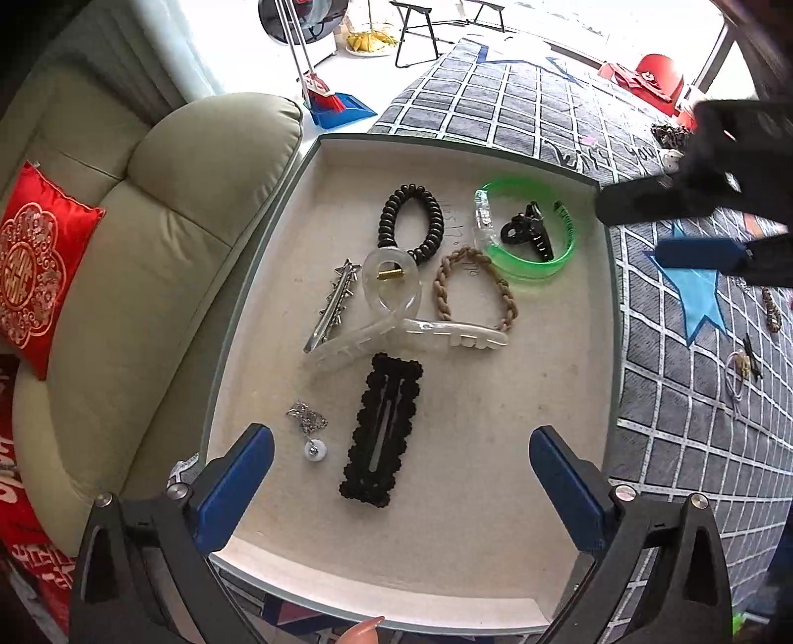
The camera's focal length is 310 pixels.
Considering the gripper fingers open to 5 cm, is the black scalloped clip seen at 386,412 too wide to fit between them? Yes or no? no
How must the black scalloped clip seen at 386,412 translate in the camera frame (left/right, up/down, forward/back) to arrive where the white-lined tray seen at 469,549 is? 4.7 cm to the right; 8.2 cm down; 1.7 cm back
